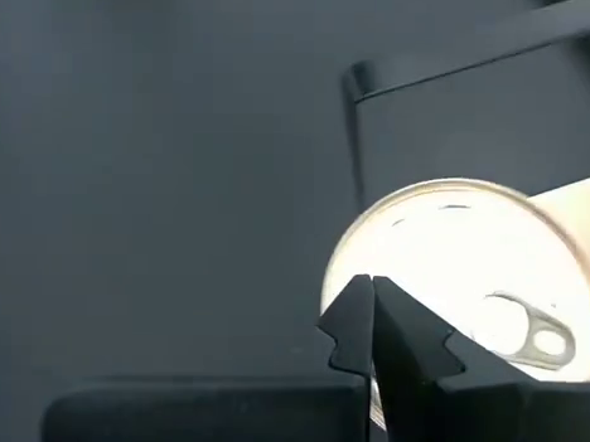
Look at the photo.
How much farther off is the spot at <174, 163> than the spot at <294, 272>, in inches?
1.7
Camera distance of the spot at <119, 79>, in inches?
13.7
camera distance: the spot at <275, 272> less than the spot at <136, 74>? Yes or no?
yes
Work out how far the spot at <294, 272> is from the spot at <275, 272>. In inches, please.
0.5
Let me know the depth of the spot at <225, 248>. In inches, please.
11.1
